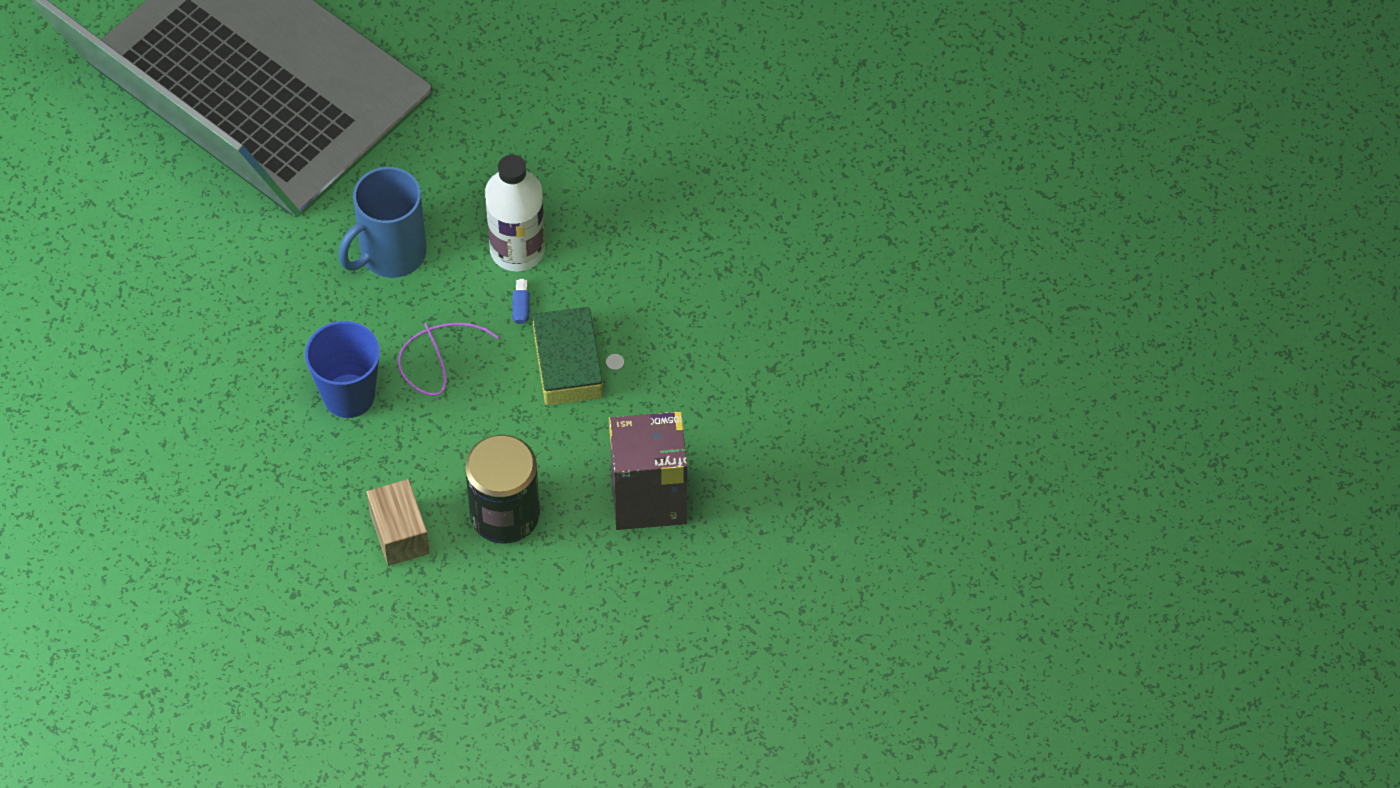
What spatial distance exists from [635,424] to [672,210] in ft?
1.224

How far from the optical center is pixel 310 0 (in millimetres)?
4085

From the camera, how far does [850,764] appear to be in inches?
142.10

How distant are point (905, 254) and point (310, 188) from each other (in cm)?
66.7

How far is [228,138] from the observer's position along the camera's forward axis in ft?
12.297

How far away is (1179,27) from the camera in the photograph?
4089 millimetres

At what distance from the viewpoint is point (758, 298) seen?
389.6 centimetres

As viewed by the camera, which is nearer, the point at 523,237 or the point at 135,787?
the point at 135,787

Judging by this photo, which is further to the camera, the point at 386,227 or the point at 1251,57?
the point at 1251,57

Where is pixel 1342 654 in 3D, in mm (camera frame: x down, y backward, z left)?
(270, -3677, -667)

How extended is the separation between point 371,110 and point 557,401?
0.437 metres

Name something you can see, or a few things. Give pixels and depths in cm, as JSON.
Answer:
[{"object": "cup", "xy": [344, 367], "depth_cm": 382.8}, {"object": "mug", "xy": [387, 224], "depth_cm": 381.5}]

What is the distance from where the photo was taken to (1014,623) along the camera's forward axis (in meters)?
3.693

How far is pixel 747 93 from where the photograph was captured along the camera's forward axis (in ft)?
13.245

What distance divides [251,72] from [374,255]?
307 mm

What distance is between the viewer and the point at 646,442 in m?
3.657

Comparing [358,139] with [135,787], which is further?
[358,139]

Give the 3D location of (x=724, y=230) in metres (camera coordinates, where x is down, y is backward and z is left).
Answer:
(-0.182, -3.941, -0.027)
